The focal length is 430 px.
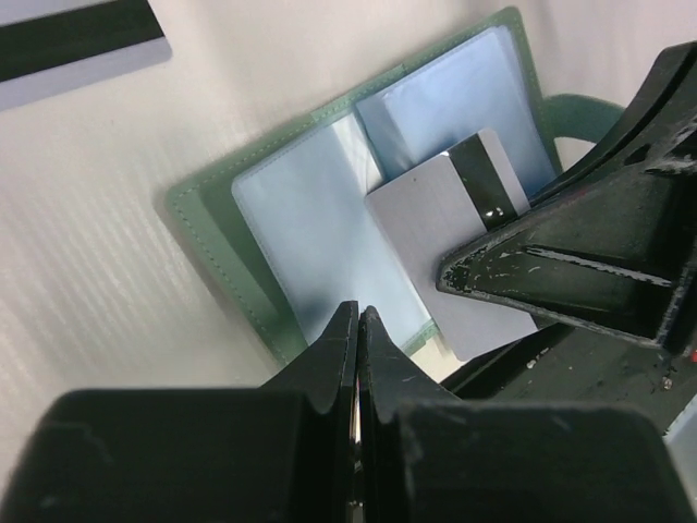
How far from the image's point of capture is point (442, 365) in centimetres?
19.2

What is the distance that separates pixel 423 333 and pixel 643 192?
0.316ft

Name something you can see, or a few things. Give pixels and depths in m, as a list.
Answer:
- grey credit card (429, 213): 0.164 m
- card holder (272, 218): 0.149 m

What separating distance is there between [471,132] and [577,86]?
0.299ft

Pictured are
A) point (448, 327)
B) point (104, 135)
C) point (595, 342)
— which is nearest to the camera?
point (104, 135)

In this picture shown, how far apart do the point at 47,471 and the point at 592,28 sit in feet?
0.92

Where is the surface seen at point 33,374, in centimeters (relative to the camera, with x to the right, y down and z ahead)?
(-9.1, 3.2, 11.9)

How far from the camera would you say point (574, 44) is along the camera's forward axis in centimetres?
21.7

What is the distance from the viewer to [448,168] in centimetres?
15.9

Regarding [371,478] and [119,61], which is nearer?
[371,478]

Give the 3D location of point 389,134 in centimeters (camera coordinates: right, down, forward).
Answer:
(1.4, -4.9, 16.4)

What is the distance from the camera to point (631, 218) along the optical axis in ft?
0.48

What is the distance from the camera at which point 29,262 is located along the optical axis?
117 millimetres

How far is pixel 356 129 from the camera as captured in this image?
0.16 m

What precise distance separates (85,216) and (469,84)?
0.492ft

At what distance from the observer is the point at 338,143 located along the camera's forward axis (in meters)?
0.16

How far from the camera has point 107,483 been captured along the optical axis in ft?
0.10

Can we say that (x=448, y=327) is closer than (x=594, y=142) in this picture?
Yes
